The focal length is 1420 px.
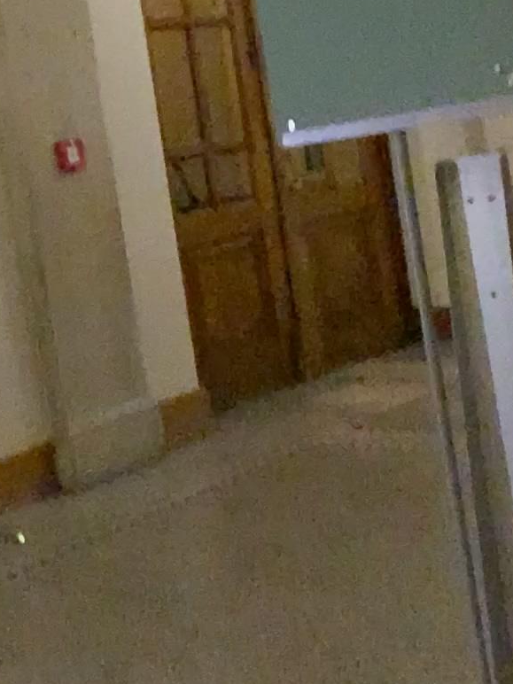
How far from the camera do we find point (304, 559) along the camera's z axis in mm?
4964

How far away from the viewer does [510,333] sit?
257cm

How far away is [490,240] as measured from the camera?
247 centimetres

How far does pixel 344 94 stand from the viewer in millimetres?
2308
